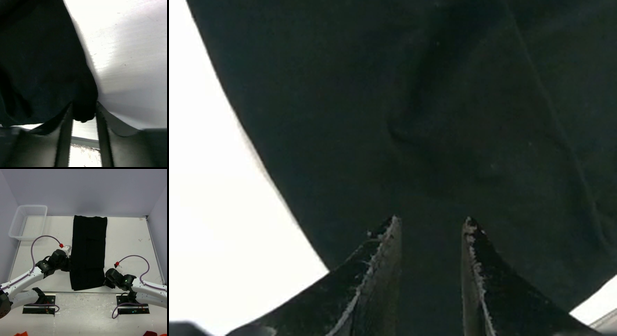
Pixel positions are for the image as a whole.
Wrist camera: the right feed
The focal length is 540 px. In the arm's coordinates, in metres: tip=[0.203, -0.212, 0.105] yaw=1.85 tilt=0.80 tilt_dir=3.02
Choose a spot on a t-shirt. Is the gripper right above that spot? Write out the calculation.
T-shirt: at (488, 38)
Going straight down, the gripper lands at: (352, 199)
Error right in the image ≈ 0.063 m
Error up in the image ≈ 0.070 m
Image right, in the arm's axes = (cos(yaw), sin(yaw)) = (cos(1.85), sin(1.85)) = (-0.276, 0.961)
Image up, in the arm's axes = (-sin(yaw), cos(yaw)) = (-0.961, -0.276)
Move = error right · image right + error up · image up = 0.063 · (-0.276, 0.961) + 0.070 · (-0.961, -0.276) = (-0.085, 0.041) m
New position = tip + move = (0.203, -0.212) + (-0.085, 0.041) = (0.118, -0.171) m
Distance to move = √((-0.085)² + 0.041²) = 0.094 m
Lined up (within 0.02 m)? 0.094 ≥ 0.02, so no
